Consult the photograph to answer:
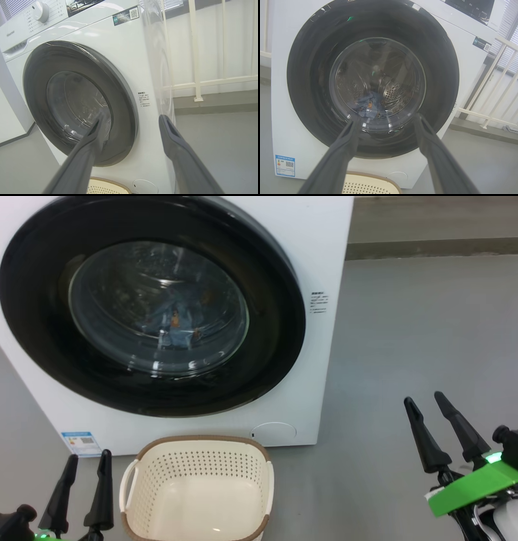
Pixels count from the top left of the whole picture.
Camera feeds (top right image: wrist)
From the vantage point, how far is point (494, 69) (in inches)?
50.12

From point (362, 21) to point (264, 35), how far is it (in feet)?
3.33

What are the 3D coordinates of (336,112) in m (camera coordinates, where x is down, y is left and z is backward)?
(0.049, 0.163, -0.408)

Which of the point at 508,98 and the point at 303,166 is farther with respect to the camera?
the point at 508,98

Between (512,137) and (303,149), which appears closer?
(303,149)

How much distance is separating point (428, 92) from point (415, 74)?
0.226 ft

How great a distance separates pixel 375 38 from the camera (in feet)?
1.10

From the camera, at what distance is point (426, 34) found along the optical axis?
322 mm

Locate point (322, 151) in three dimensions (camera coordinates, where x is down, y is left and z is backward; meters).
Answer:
(0.190, 0.232, -0.461)

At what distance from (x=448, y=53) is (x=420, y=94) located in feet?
0.49

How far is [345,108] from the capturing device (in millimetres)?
443

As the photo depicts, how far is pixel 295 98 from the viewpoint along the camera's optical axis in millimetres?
346

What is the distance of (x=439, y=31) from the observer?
1.038 feet

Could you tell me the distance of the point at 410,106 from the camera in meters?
0.46

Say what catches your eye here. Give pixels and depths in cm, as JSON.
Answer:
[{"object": "door", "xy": [308, 81], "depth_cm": 34.0}]

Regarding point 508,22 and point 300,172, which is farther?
point 508,22

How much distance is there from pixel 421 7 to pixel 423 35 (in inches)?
2.42

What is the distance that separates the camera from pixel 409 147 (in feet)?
1.46
